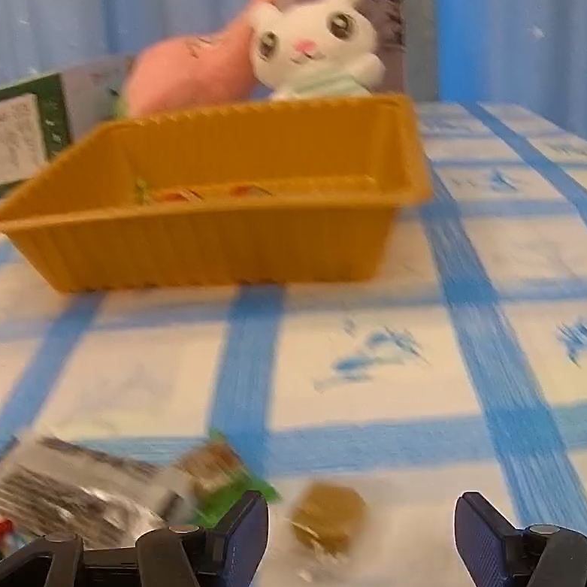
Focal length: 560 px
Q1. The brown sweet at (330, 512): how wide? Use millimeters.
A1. roughly 23 millimeters

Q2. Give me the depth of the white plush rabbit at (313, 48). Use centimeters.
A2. It's about 47 centimeters away.

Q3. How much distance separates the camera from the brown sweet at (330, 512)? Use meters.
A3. The depth is 0.19 meters.

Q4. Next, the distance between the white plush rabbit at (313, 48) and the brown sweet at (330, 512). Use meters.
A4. Just about 0.46 meters.

